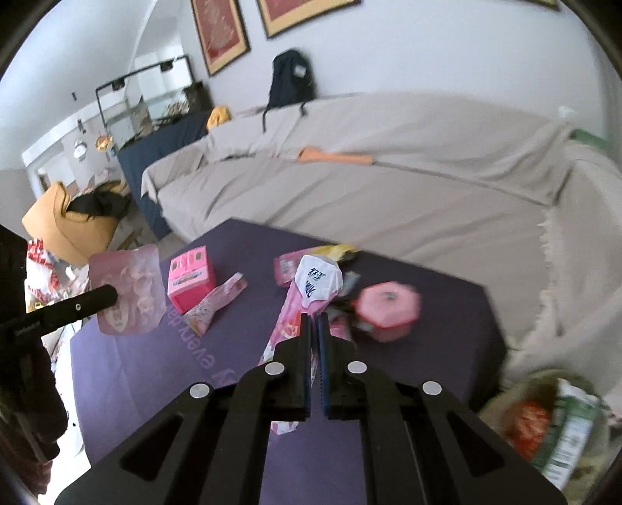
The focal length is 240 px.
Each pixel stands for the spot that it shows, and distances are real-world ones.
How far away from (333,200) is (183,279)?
433 mm

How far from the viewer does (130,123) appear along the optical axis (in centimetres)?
153.0

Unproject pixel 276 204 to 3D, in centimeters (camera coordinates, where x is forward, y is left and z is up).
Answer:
(69.1, 10.6, 16.6)

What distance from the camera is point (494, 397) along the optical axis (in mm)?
199

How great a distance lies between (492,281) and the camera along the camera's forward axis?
0.319 m

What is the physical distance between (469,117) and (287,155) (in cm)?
91.5

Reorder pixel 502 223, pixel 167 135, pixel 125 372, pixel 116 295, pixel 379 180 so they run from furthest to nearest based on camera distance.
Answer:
pixel 167 135 > pixel 379 180 > pixel 502 223 > pixel 125 372 > pixel 116 295

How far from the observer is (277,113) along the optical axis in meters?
1.104

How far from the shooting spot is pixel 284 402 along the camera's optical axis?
0.067 meters

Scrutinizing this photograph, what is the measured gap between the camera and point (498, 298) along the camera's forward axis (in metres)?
0.293

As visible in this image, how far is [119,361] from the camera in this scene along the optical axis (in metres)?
0.262

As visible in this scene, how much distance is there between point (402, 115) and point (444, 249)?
584mm

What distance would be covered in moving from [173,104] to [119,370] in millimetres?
2483

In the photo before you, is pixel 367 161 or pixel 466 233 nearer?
pixel 466 233

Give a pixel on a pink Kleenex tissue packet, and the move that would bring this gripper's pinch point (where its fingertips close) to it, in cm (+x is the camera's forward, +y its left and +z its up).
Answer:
[311, 295], offset (0.6, 0.1, 1.7)

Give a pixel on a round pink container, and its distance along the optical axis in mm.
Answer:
(387, 307), 241 mm

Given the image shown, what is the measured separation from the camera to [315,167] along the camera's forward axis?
896 millimetres

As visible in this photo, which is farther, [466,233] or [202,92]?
[202,92]

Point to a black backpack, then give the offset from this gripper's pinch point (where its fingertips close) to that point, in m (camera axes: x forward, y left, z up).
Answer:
[292,82], offset (0.866, 0.105, 0.966)

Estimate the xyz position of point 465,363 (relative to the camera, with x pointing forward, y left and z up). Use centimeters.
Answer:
(20.0, -16.2, -10.8)
